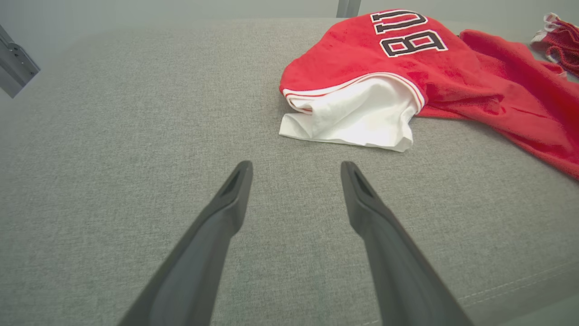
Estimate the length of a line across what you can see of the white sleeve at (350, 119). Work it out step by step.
True size: about 6.1 cm
Edge pixels: (347, 144), (355, 79)
Size in pixels = sqrt((355 - 347)^2 + (144 - 79)^2) = 65 px
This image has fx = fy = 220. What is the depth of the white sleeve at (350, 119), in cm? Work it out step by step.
Depth = focal length * true size / size in pixels = 220 * 6.1 / 65 = 20.6 cm
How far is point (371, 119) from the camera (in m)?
0.216
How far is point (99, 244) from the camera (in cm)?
15.3
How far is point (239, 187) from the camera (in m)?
0.085
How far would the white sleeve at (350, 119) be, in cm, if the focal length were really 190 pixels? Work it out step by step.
Depth = focal length * true size / size in pixels = 190 * 6.1 / 65 = 17.8 cm
